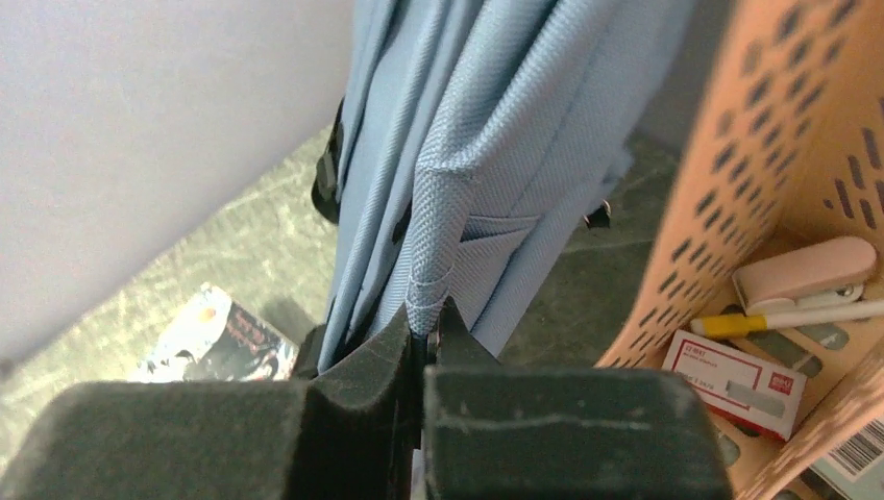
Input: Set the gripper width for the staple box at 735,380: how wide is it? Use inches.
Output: Roughly 1.5 in.
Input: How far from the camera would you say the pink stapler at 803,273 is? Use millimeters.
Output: Roughly 255 mm.
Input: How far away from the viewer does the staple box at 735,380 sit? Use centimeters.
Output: Roughly 25.8 cm.
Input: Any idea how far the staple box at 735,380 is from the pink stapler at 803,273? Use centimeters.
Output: Roughly 7.2 cm.
